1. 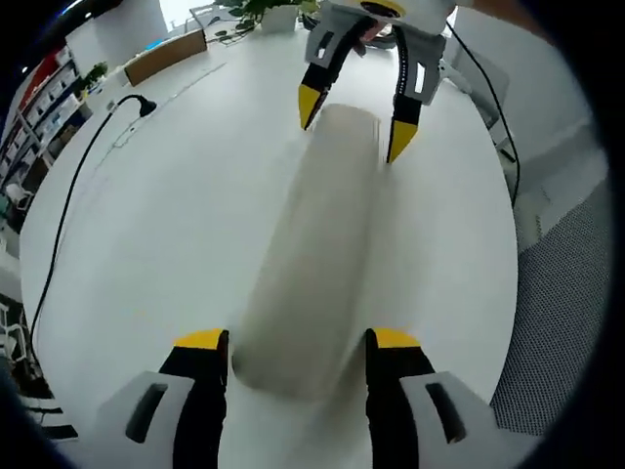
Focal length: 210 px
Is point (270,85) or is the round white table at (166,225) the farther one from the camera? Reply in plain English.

Point (270,85) sits farther back.

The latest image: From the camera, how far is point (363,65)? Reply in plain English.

I'd say 30.0 cm.

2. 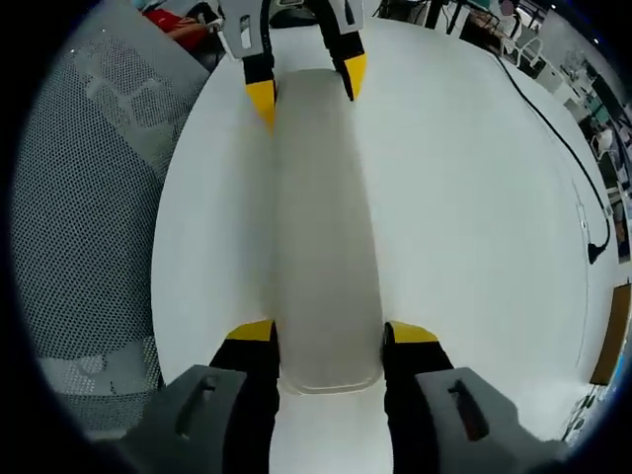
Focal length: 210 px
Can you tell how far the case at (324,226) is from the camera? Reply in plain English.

Close to 10.4 cm.

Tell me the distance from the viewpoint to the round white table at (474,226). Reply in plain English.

Approximately 13.9 cm.

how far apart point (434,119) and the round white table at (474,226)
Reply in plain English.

Straight line: 11.2 cm.

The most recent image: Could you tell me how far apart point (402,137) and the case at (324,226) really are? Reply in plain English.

I get 11.7 cm.

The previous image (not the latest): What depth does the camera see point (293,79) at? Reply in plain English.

That's 25.5 cm.

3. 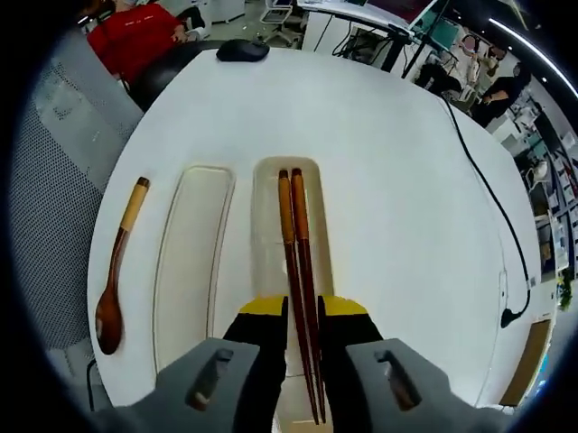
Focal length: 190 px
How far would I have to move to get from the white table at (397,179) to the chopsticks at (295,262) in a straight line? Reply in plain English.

Best guess: 14.6 cm.

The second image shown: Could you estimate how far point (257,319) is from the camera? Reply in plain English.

Depth: 12.4 cm.

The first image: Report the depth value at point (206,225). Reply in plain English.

Approximately 15.1 cm.

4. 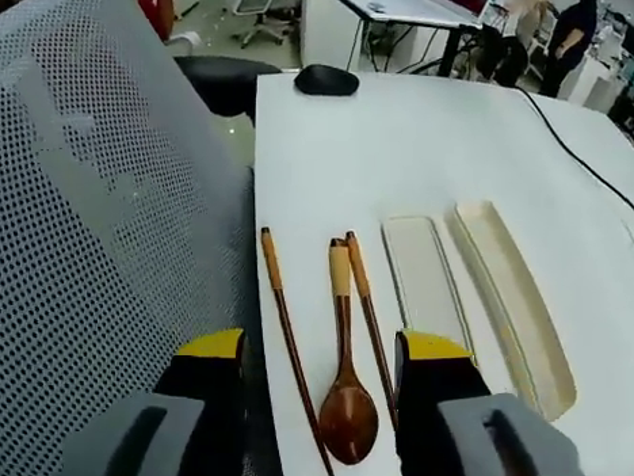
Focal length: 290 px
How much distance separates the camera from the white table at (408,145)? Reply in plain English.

Looks like 34.3 cm.

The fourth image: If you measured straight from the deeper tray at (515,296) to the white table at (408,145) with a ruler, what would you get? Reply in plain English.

My estimate is 22.6 cm.

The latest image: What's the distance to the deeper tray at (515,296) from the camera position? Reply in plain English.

Depth: 22.7 cm.

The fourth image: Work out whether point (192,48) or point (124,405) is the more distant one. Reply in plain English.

I'd go with point (192,48).

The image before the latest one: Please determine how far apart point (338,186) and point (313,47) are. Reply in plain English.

My estimate is 202.6 cm.

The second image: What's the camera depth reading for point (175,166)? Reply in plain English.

The camera is 15.8 cm from point (175,166).

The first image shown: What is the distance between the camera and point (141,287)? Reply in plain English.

It's 12.8 cm away.

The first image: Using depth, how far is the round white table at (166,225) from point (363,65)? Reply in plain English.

roughly 44.2 cm

